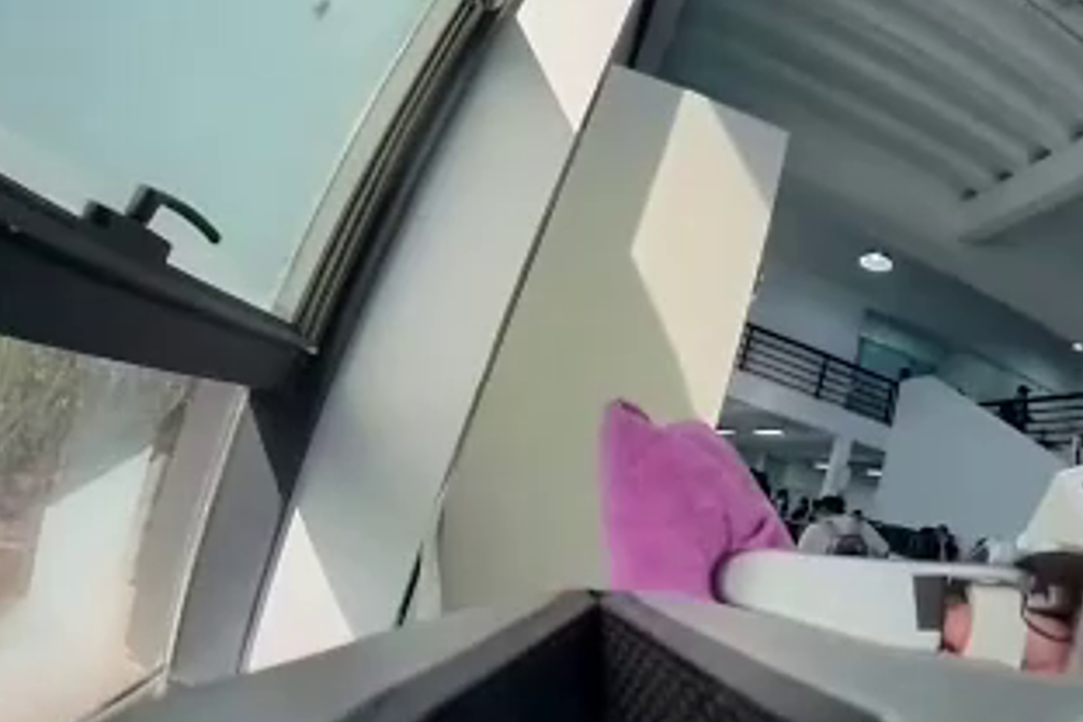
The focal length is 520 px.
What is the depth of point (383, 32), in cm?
72.6
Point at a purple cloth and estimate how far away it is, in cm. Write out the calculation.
Position in the image: (678, 501)
Edge pixels: (602, 501), (765, 501)
Apparent size = 765 - 602 = 163 px
Real size ≈ 6.1 cm
Depth = focal length * real size / apparent size = 520 * 6.1 / 163 = 19.5 cm
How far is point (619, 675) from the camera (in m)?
0.094
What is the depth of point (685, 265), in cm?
93.3
